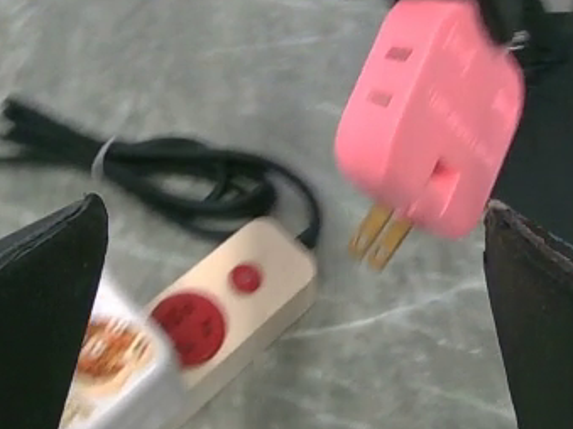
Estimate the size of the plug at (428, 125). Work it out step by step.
True size: about 7.5 cm
Edges: (372, 263), (476, 7)
Size in the image = sqrt((476 - 372)^2 + (263 - 7)^2) = 276 px
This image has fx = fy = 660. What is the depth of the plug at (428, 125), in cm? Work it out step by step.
Depth = focal length * true size / size in the image = 660 * 7.5 / 276 = 17.9 cm
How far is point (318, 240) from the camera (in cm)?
36.2
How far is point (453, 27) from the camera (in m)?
0.17
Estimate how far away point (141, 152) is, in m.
0.37
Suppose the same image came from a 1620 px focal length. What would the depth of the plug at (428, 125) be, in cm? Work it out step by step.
Depth = focal length * true size / size in the image = 1620 * 7.5 / 276 = 44.0 cm
